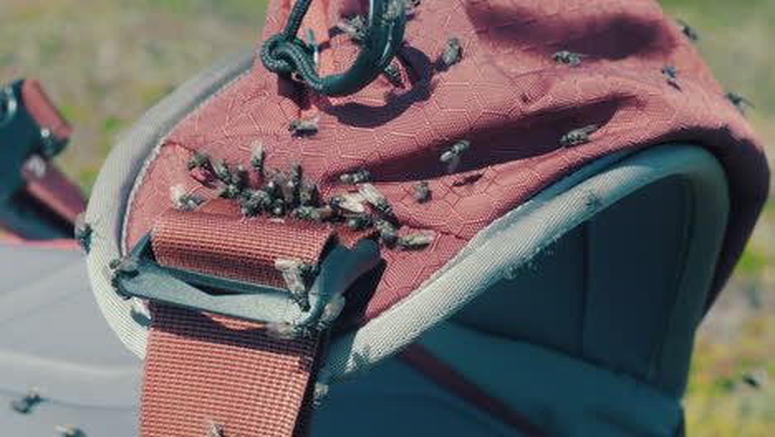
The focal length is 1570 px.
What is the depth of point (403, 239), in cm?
32.6
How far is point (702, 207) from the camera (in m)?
0.361
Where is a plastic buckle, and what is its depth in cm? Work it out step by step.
Pixel: (244, 292)
Opposite edges: (118, 288), (380, 259)
Apparent size = sqrt((380 - 118)**2 + (288 - 259)**2) = 264 px
Physical size ~ 5.2 cm
Distance = focal length * physical size / apparent size = 1570 * 5.2 / 264 = 30.9 cm
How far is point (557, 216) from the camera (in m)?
0.322
